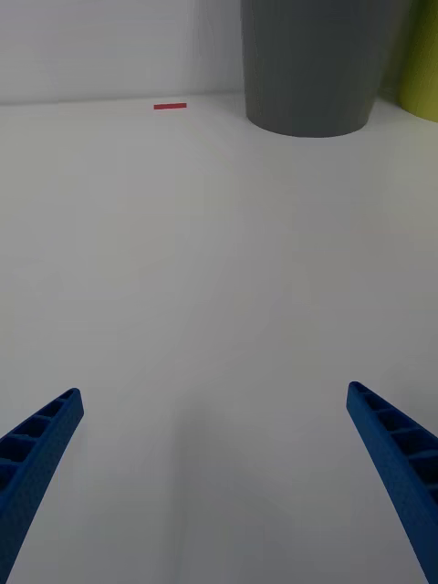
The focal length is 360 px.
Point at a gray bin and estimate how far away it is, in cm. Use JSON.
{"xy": [315, 64], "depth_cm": 35.9}
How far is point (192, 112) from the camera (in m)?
0.475
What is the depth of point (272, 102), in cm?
40.3
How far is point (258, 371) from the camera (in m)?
0.198
